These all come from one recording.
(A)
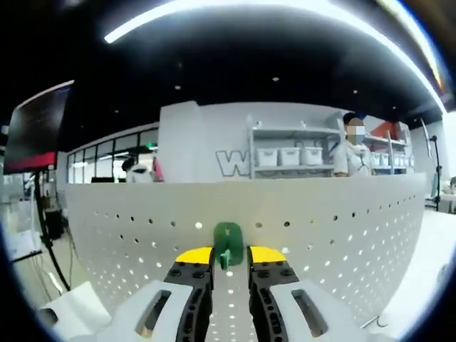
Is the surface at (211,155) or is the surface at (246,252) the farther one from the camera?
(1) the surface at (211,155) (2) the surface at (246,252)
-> 1
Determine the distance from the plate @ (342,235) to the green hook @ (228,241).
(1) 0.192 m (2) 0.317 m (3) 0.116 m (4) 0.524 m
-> 3
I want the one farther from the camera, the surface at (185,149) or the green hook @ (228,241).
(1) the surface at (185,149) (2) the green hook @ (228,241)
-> 1
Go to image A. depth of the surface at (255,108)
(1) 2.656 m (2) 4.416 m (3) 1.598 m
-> 1
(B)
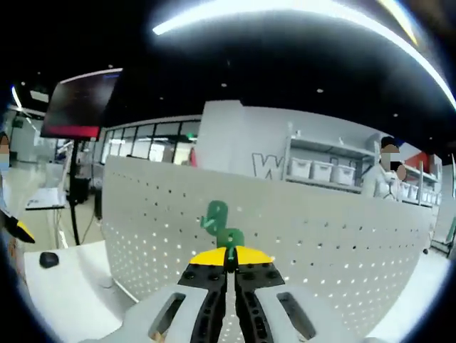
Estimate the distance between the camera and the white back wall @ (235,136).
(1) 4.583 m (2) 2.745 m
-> 2
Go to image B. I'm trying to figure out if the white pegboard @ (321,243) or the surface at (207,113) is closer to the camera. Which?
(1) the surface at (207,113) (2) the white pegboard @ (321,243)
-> 2
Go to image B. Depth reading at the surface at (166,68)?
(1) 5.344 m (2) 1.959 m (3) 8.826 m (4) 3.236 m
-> 2
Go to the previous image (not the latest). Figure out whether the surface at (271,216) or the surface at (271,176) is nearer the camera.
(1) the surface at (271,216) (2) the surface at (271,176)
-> 1
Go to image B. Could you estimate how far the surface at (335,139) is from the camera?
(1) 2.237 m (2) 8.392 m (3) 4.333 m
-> 1
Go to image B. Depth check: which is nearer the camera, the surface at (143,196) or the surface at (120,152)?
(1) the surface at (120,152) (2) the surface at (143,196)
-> 2
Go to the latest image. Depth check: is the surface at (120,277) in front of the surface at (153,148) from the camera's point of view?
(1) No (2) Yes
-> 2
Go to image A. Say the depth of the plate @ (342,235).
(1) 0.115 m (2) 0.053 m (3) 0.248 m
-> 1
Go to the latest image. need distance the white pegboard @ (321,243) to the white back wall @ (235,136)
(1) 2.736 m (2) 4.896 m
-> 1
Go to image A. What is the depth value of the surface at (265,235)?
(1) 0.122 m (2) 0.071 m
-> 1
